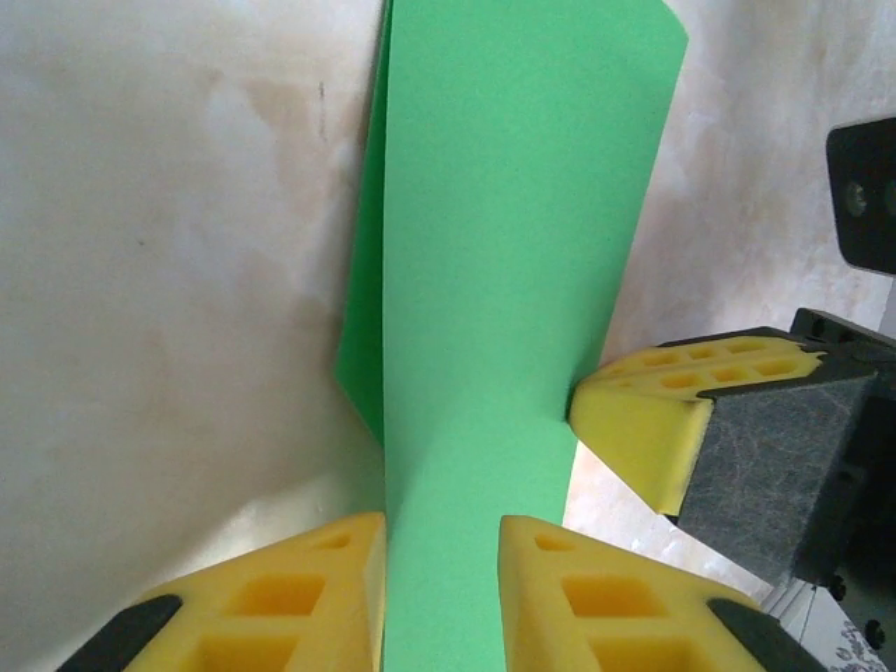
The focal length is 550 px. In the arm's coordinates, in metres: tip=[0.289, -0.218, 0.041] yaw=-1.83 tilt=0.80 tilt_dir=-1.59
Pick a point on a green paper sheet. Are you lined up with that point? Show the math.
Green paper sheet: at (527, 105)
Going straight down, the gripper lands at: (349, 482)
Gap right in the picture ≈ 0.049 m
Gap up in the picture ≈ 0.075 m
Picture right, in the arm's axes = (cos(yaw), sin(yaw)) = (cos(-1.83), sin(-1.83)) = (-0.256, -0.967)
Picture up, in the arm's axes = (-sin(yaw), cos(yaw)) = (0.967, -0.256)
Move = gap right × picture right + gap up × picture up = 0.049 × (-0.256, -0.967) + 0.075 × (0.967, -0.256) = (0.060, -0.067) m
Goal = tip + move = (0.289, -0.218) + (0.060, -0.067) = (0.349, -0.285) m
Length of the move = √(0.060² + (-0.067)²) = 0.090 m
Lined up (within 0.02 m)? 0.090 ≥ 0.02, so no
